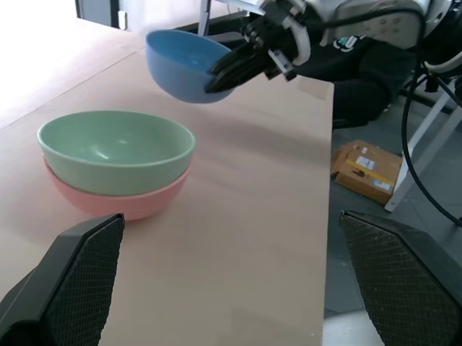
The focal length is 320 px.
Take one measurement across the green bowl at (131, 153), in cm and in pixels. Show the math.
True span: about 11.5 cm
Edge pixels: (43, 153), (192, 153)
Span in the image = 192 - 43 = 149 px
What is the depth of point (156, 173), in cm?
24.9
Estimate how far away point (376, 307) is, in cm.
8.1
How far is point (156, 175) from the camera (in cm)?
25.0
